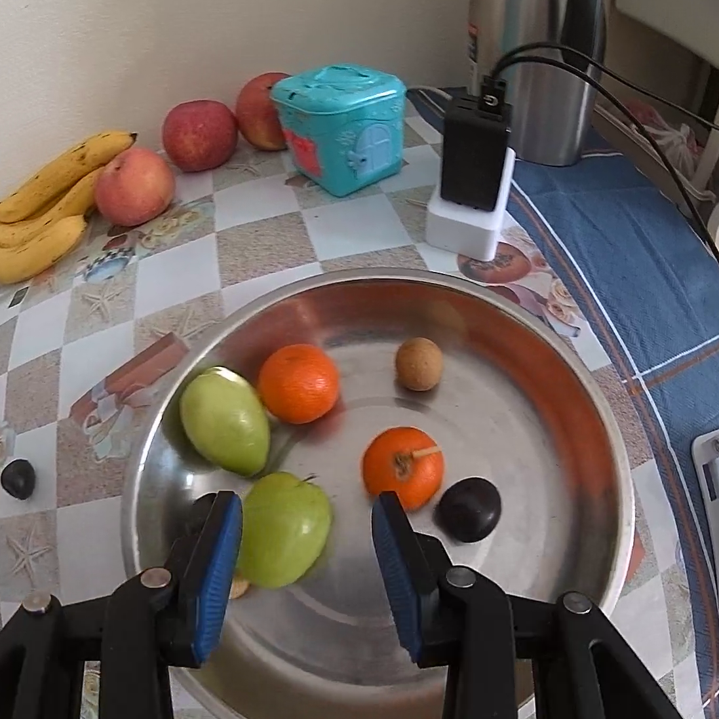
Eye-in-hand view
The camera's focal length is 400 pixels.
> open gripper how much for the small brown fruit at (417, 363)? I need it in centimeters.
2.5 cm
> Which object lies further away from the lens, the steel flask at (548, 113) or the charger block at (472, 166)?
The steel flask
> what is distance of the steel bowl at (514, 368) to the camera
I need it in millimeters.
187 mm
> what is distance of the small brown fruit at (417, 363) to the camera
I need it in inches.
7.5 in
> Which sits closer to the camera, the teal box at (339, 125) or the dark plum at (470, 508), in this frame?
The dark plum
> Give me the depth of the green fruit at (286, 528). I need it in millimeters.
154 mm
